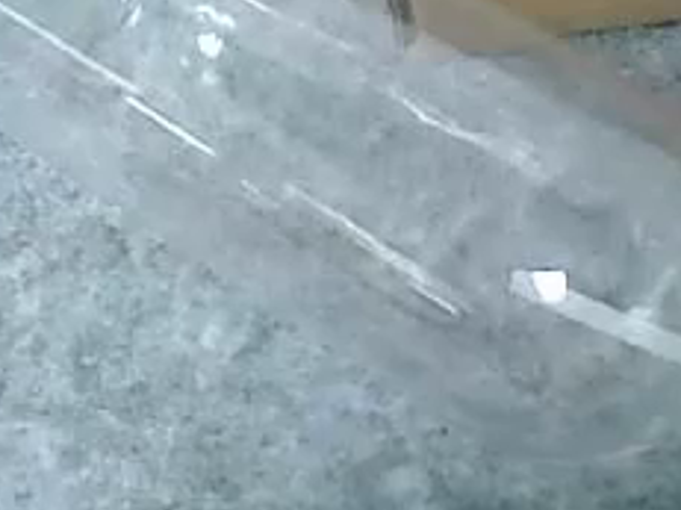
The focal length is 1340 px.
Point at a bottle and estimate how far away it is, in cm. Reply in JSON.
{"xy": [396, 163], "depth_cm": 14.9}
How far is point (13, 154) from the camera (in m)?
0.168
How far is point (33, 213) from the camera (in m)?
0.163
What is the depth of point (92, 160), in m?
0.160
